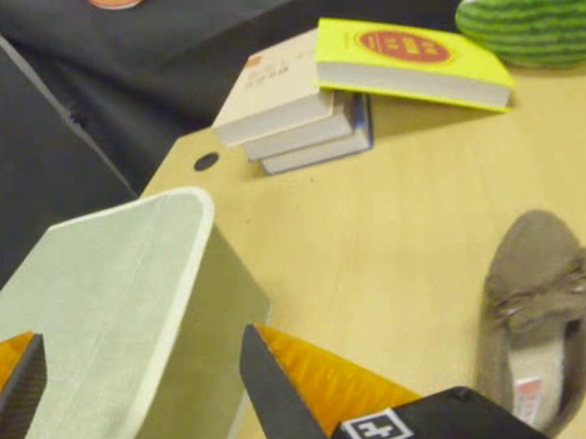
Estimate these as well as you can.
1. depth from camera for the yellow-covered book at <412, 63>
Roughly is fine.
roughly 46cm
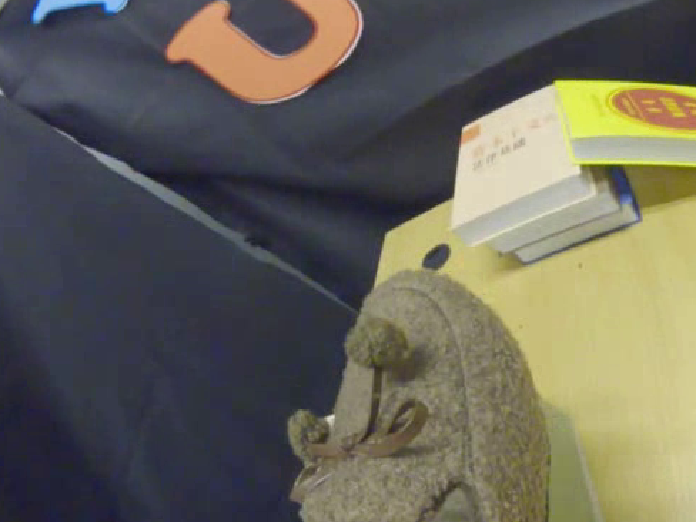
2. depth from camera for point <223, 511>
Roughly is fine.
roughly 83cm
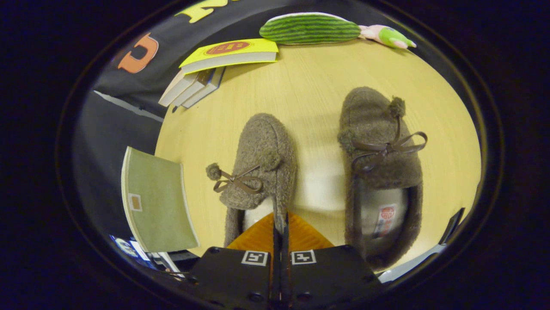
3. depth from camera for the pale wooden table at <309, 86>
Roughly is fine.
roughly 23cm
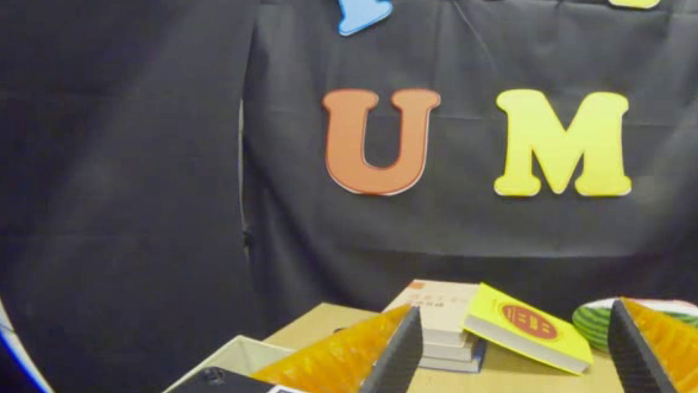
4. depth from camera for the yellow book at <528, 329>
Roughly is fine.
roughly 61cm
